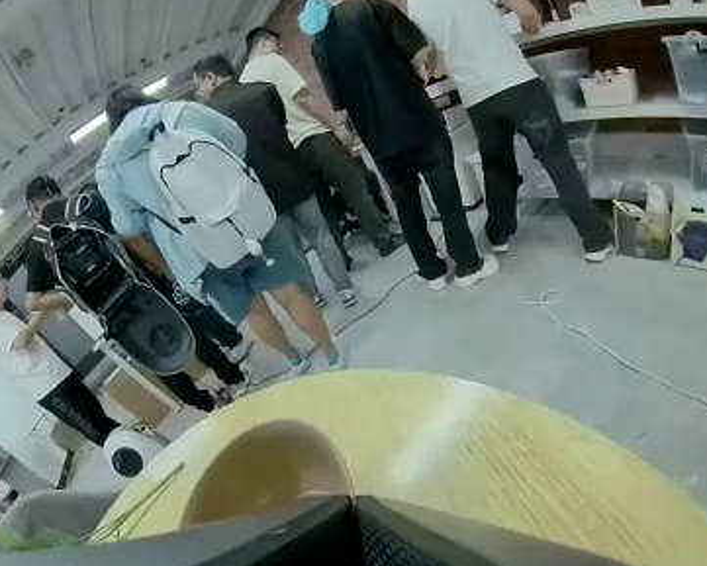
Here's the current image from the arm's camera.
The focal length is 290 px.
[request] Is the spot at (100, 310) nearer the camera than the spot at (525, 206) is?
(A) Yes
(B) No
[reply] A
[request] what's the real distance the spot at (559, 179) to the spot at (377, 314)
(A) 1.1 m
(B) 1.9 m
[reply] A
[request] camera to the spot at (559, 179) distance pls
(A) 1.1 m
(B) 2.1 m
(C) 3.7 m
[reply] A
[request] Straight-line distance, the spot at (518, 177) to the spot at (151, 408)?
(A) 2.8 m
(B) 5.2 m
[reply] A
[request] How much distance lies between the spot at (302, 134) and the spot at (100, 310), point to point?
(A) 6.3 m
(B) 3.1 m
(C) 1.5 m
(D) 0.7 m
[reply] C
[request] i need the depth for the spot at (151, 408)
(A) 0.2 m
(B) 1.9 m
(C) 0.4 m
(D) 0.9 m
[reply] B
